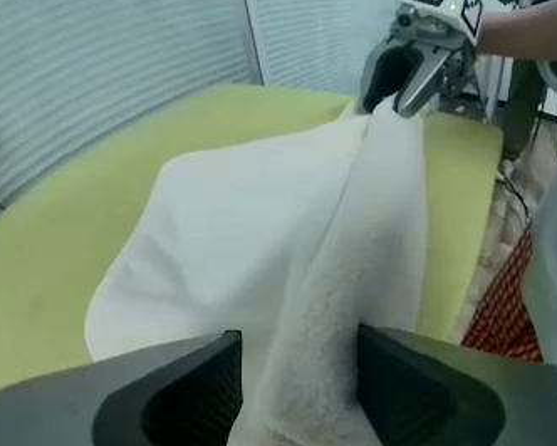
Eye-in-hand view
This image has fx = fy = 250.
- Please report the distance between the lens and the point at (437, 332). In cm, please. Return JSON.
- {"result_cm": 12.3}
- From where this photo was taken, how far away is the point at (79, 274)? In cm, please. Return JSON.
- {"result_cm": 20.0}
- Tell me which of the point at (380, 22) and the point at (166, 82) sits nearer to the lens. Return JSON.
- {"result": "point at (166, 82)"}
- Figure out whether the point at (126, 86) or the point at (363, 111) is nearer the camera. Return JSON.
- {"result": "point at (363, 111)"}
- How far does the camera sit from the point at (98, 160)? In cm, please. Return JSON.
- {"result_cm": 37.6}
